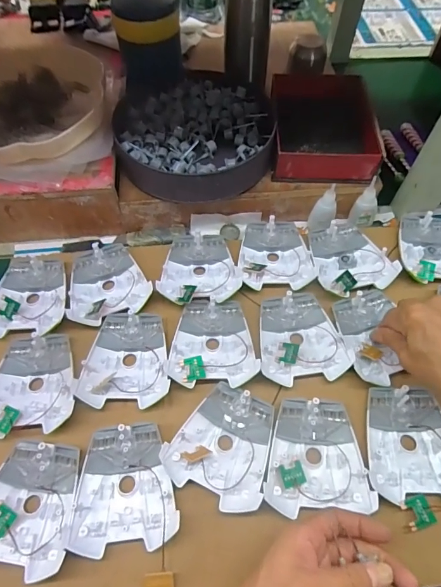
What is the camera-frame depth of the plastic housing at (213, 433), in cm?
38.4
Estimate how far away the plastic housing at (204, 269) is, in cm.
48.5
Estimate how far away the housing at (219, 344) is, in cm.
43.9
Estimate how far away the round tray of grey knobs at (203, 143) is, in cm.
52.6
